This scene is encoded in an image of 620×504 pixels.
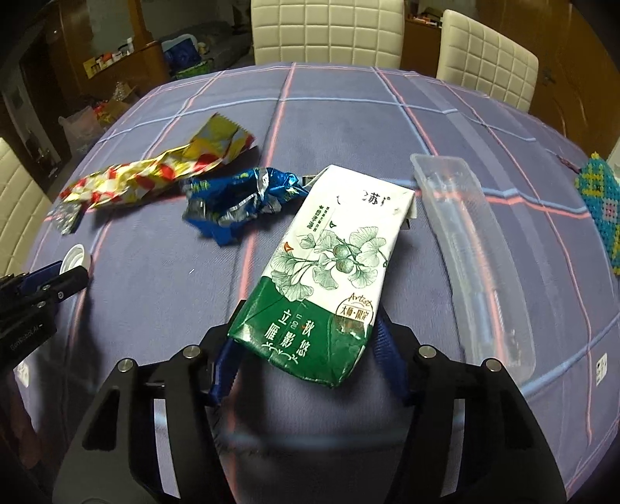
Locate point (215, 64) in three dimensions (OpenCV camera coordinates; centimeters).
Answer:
(-119.7, -234.2, 218.7)

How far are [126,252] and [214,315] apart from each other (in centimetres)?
9.8

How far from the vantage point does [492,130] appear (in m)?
0.249

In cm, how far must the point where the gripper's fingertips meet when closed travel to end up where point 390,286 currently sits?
4.8

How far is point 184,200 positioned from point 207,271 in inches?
2.82

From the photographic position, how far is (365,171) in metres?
0.183

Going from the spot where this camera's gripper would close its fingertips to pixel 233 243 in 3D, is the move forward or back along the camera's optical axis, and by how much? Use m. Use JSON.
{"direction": "forward", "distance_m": 0.020}

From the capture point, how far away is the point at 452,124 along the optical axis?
241 mm

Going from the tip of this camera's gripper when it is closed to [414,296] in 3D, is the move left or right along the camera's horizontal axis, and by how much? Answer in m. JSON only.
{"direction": "right", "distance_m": 0.060}

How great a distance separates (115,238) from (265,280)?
163 millimetres

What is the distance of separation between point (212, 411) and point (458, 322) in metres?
0.147

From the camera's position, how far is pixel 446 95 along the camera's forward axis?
1.002 feet

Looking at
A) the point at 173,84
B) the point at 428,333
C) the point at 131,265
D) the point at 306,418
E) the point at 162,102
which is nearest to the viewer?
the point at 306,418

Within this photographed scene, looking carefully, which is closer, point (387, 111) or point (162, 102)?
point (387, 111)

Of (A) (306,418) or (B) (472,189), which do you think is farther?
(B) (472,189)

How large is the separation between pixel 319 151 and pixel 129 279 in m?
0.186

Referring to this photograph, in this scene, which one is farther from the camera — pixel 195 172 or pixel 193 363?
pixel 195 172

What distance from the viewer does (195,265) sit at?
0.462 ft

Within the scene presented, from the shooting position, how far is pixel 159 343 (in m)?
0.113

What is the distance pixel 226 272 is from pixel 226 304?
20mm

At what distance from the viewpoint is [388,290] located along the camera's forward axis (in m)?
0.131

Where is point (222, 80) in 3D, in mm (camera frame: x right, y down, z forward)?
(-155, -298, 327)

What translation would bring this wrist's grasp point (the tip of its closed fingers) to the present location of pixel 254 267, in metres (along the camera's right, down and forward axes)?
(-0.034, -0.025, 0.011)

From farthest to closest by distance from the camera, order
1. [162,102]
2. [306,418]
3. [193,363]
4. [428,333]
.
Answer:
[162,102], [428,333], [306,418], [193,363]

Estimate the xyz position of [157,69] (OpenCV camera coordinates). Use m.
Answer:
(-1.306, -1.539, 1.294)

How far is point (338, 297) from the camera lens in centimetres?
8.8

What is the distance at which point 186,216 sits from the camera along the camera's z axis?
0.129 m
